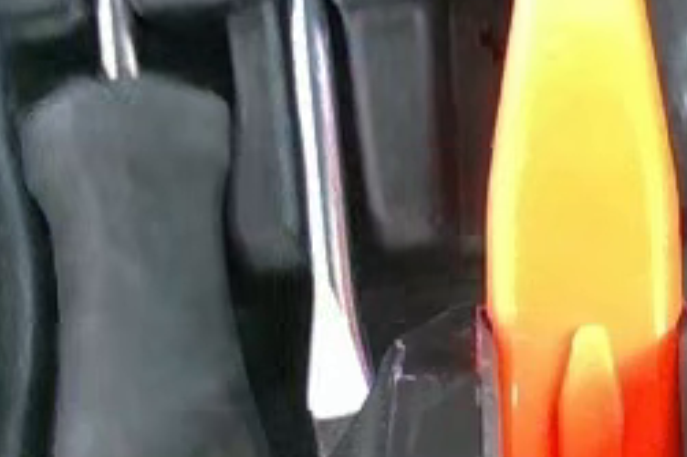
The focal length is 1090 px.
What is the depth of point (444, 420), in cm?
7.9
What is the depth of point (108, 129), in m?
0.121
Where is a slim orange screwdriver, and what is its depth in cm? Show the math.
Position in the image: (581, 198)
Endpoints: (489, 262), (681, 256)
Size in the image = sqrt((681 - 489)**2 + (262 - 256)**2) = 192 px
True size ~ 1.6 cm
Depth = focal length * true size / size in the image = 1090 * 1.6 / 192 = 9.1 cm
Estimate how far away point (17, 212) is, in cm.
12.4
